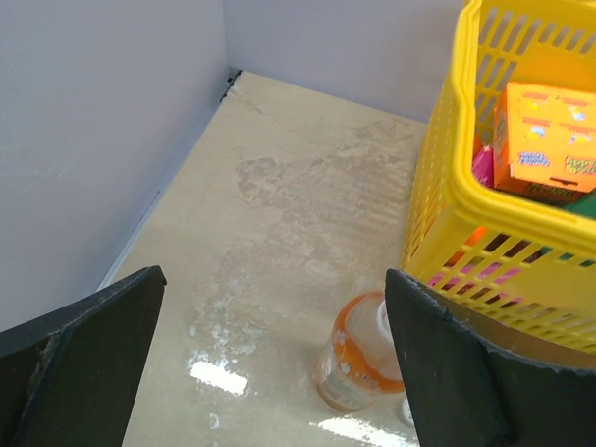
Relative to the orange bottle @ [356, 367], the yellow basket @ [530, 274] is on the right in the image.
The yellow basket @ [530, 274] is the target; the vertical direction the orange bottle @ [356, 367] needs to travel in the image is up.
